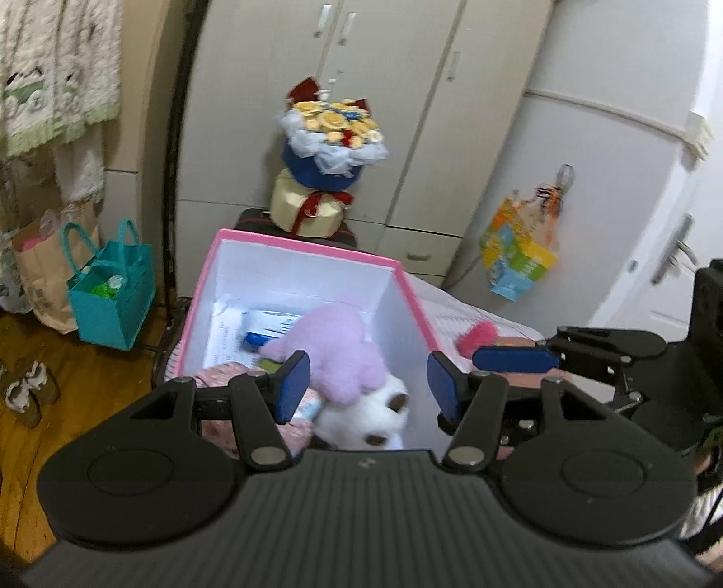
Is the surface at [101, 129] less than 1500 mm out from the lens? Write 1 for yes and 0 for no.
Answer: 1
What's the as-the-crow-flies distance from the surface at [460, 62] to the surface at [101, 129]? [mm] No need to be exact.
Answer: Taking depth into account, the surface at [460, 62] and the surface at [101, 129] are 1165 mm apart.
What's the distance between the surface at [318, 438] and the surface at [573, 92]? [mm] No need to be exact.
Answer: Going straight from the surface at [318, 438] to the surface at [573, 92] covers 1158 mm.
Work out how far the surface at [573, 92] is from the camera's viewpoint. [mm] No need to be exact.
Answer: The z-distance from the camera to the surface at [573, 92] is 808 mm.
